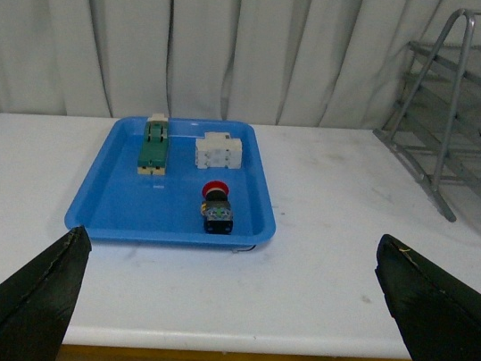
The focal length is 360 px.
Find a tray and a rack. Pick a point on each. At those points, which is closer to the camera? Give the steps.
Tray: at (120, 205), depth ≈ 51.3 cm
Rack: at (422, 126), depth ≈ 61.6 cm
Comparison: 51.3 < 61.6
Closer: tray
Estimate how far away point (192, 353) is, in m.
0.358
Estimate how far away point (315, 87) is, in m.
0.689
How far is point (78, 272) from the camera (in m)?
0.093
